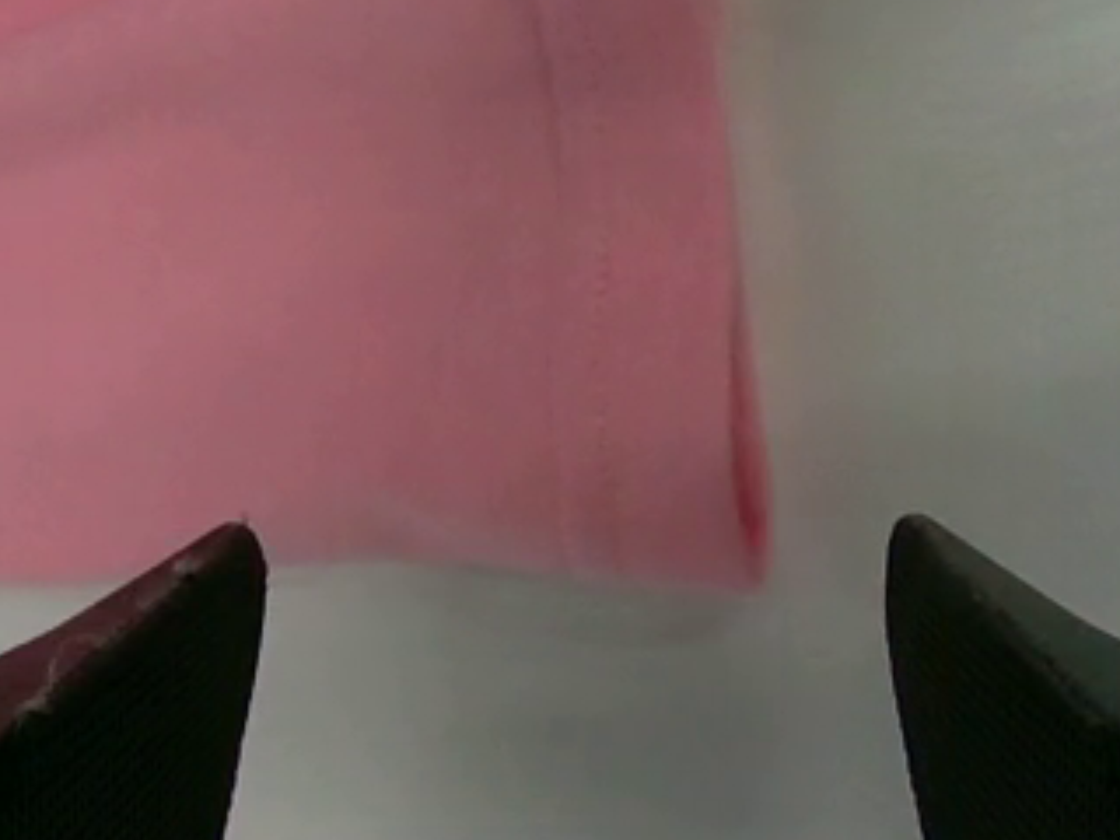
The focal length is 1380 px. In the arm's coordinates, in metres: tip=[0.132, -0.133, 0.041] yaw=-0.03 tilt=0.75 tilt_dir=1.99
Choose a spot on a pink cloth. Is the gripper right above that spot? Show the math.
Pink cloth: at (78, 19)
Spot straight below the gripper: (668, 468)
Error right in the image: about -0.089 m
Error up in the image: about 0.060 m
Image right, in the arm's axes = (cos(yaw), sin(yaw)) = (cos(-0.03), sin(-0.03)) = (1.000, -0.030)
Image up, in the arm's axes = (-sin(yaw), cos(yaw)) = (0.030, 1.000)
Move = error right * image right + error up * image up = -0.089 * (1.000, -0.030) + 0.060 * (0.030, 1.000) = (-0.087, 0.063) m
Goal = tip + move = (0.132, -0.133) + (-0.087, 0.063) = (0.045, -0.070) m
Distance to move = sqrt((-0.087)^2 + 0.063^2) = 0.107 m
Lined up (within 0.02 m)? 0.107 >= 0.02, so no
